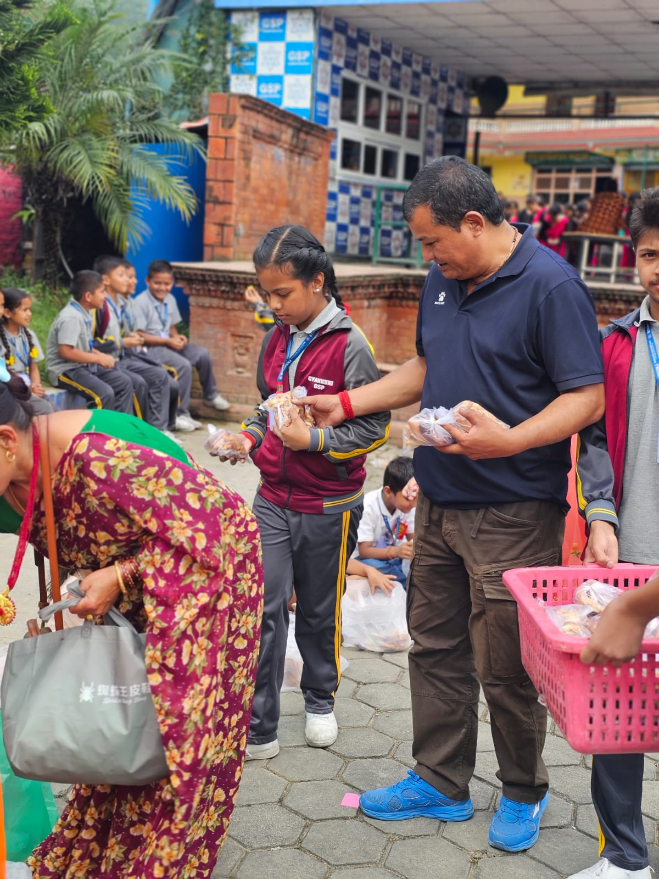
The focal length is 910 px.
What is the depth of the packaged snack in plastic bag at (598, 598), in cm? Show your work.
Edges: (573, 602), (622, 591)
True span ≈ 12.8 cm
Span in pixels = √((622 − 573)² + (602 − 591)²) = 50 px
Depth = focal length × true span / span in pixels = 910 × 12.8 / 50 = 233.0 cm
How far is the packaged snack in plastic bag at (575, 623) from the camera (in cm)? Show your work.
Edges: (544, 609), (599, 618)
True span ≈ 13.4 cm
Span in pixels = √((599 − 544)² + (618 − 609)²) = 56 px
Depth = focal length × true span / span in pixels = 910 × 13.4 / 56 = 217.8 cm
